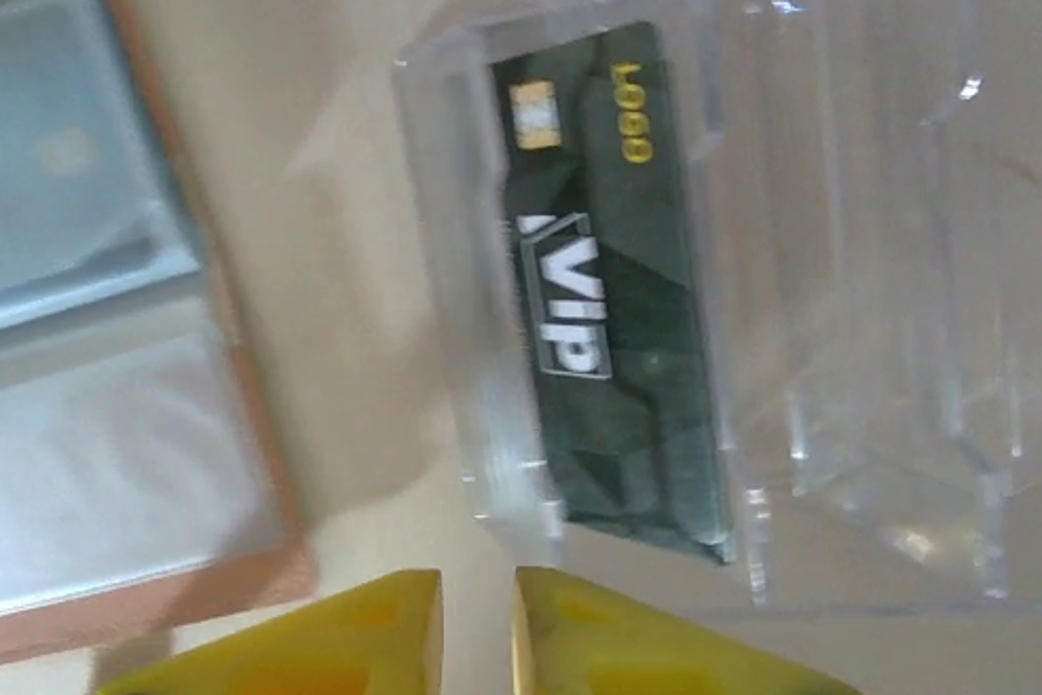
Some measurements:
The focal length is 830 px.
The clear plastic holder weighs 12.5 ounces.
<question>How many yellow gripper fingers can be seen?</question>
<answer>There are two yellow gripper fingers.</answer>
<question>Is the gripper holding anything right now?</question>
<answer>No, it looks empty.</answer>
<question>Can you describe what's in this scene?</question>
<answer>A clear plastic holder on a beige surface has a dark card in it, printed with white and yellow lettering. To the left is an orange-brown edged item with clear, shiny pockets. The tips of a yellow gripper show at the bottom.</answer>
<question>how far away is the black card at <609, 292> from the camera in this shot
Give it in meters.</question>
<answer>roughly 0.141 metres</answer>
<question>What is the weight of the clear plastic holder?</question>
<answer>12.5 ounces</answer>
